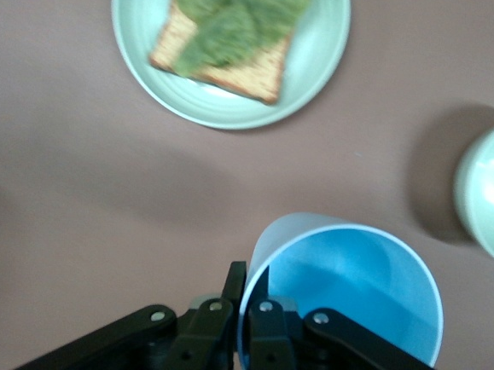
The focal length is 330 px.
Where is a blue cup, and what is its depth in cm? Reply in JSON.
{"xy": [345, 267], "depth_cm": 19.1}
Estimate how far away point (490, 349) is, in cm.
32.9
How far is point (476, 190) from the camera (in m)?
0.305
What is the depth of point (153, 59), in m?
0.285
